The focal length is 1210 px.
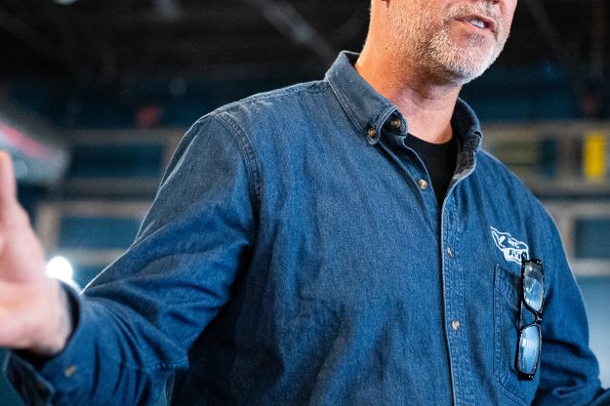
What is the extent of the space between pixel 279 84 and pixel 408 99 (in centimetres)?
870

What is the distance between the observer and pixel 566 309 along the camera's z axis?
1867mm

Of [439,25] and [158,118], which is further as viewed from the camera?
[158,118]

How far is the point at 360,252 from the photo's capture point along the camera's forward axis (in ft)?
5.06

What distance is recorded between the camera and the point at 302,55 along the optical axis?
33.5ft

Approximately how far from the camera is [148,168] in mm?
10680

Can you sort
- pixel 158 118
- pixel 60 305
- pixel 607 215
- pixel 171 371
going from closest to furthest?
pixel 60 305 → pixel 171 371 → pixel 607 215 → pixel 158 118

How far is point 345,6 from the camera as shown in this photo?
9.04 meters

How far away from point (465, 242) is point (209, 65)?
9240 millimetres

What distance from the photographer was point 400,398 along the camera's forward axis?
1477 mm

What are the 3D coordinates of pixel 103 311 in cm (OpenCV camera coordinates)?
(-21, 12, 132)

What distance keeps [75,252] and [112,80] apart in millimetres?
1706

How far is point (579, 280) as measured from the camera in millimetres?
9198

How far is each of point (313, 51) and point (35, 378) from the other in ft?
28.3

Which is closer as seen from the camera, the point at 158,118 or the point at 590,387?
the point at 590,387

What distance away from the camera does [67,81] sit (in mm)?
11207

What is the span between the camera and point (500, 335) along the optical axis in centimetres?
164

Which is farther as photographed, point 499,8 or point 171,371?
point 499,8

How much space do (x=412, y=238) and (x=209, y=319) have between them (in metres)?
0.29

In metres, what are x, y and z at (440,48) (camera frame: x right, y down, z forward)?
(0.19, -0.22, 1.70)

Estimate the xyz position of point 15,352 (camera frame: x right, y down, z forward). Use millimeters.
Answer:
(-287, 149, 1226)

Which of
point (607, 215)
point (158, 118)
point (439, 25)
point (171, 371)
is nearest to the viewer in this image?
point (171, 371)

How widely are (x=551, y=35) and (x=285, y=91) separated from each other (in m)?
6.95
